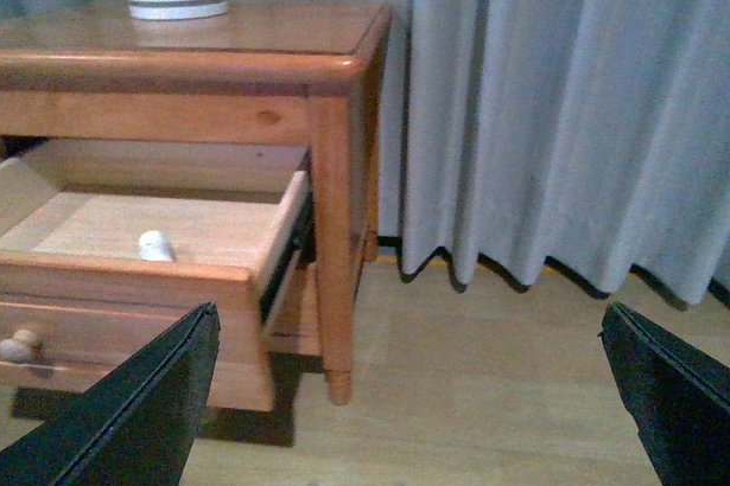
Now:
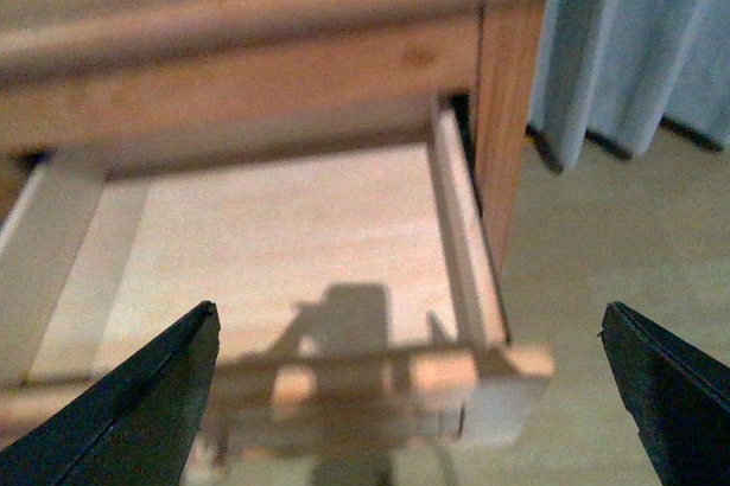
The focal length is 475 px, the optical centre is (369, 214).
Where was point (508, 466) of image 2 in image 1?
out of view
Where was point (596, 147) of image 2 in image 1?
[588, 291]
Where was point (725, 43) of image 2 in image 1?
[698, 216]
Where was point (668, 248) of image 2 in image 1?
hidden
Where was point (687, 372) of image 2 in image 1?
on the gripper
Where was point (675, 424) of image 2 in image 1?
on the gripper
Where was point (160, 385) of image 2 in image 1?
on the gripper
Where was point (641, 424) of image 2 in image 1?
on the gripper
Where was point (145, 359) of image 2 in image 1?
on the gripper
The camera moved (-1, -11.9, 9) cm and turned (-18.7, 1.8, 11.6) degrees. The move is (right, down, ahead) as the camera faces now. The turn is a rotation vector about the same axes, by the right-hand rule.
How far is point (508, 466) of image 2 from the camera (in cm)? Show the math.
Same point in image 1: out of view, so can't triangulate
Depth: about 54.0 cm
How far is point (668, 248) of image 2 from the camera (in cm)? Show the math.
Same point in image 1: hidden, so can't triangulate
Depth: about 68.9 cm
